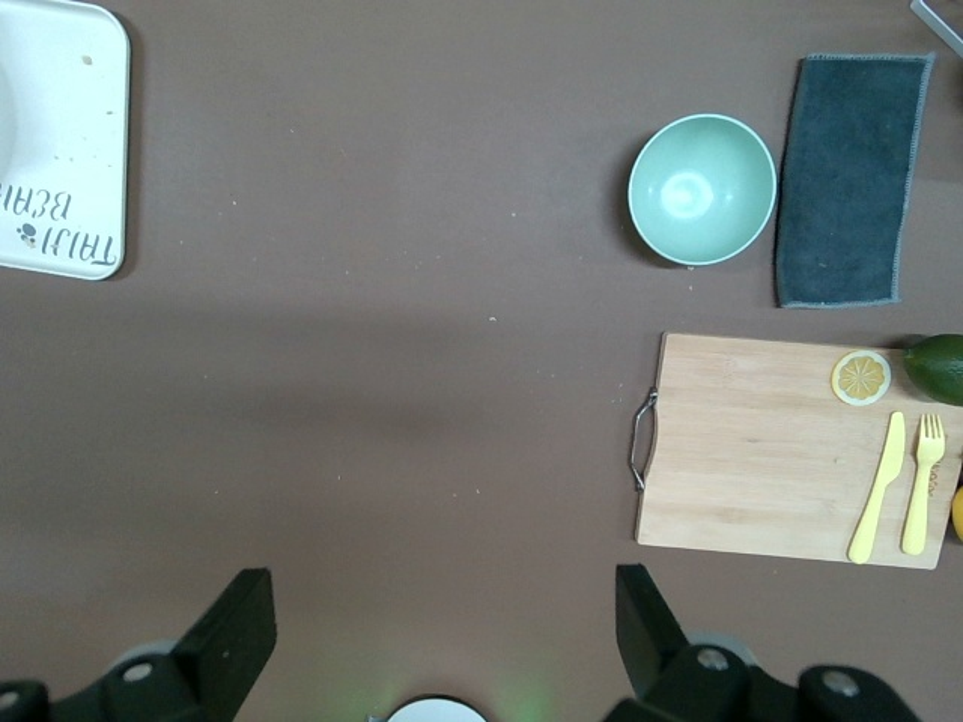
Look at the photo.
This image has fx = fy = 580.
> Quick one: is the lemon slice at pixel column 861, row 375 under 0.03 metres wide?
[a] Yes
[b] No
b
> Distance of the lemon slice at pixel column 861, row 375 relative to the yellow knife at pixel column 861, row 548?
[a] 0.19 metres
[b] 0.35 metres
a
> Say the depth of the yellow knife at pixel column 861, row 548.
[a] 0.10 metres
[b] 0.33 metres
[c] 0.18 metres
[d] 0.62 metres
d
